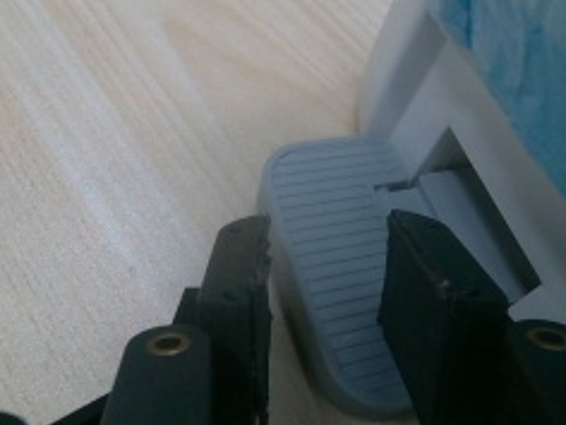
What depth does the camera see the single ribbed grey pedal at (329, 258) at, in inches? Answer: 4.6 inches
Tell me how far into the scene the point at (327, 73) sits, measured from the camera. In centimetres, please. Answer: 17.2 centimetres
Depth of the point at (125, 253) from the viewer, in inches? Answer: 4.6 inches
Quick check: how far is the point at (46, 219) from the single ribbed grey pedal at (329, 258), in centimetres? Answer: 6.4 centimetres
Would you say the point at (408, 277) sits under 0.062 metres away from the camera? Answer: no
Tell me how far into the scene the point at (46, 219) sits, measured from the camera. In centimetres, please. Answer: 11.7 centimetres
